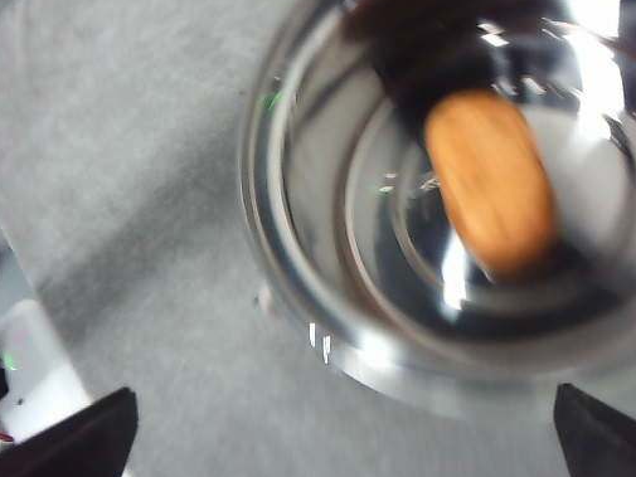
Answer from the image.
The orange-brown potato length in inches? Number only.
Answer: 3.9
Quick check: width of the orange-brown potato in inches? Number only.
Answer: 1.9
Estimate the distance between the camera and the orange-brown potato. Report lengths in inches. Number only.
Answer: 10.6
